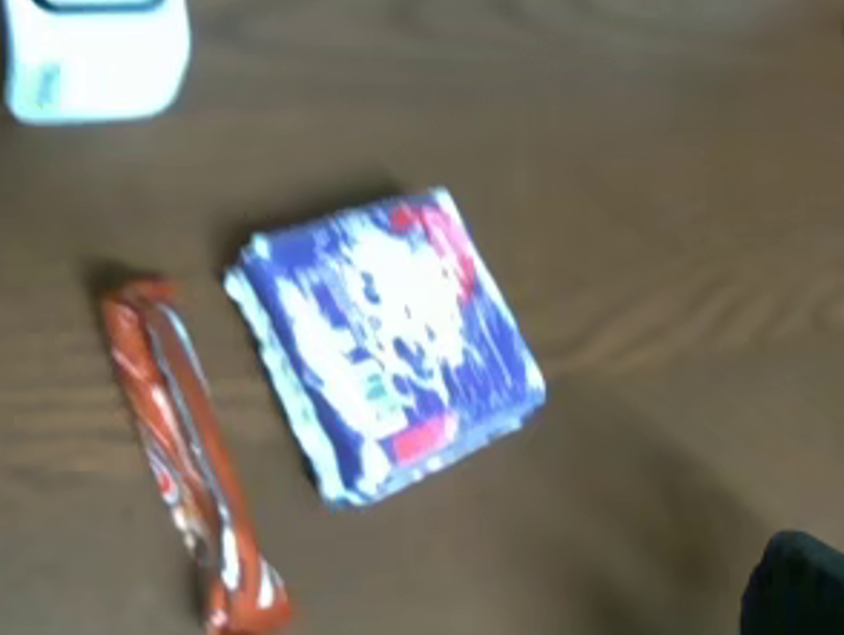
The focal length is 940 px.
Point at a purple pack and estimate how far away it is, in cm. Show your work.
Location: (400, 366)
Edges: (330, 217), (445, 464)
Size in the image = √((445 - 330)² + (464 - 217)²) = 272 px
True size ≈ 13.2 cm
Distance from the camera = focal length · true size / size in the image = 940 · 13.2 / 272 = 45.6 cm
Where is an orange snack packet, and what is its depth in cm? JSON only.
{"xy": [153, 351], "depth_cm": 42.0}
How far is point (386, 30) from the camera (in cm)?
60.4
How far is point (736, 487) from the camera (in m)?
0.569
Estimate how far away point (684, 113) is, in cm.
69.1
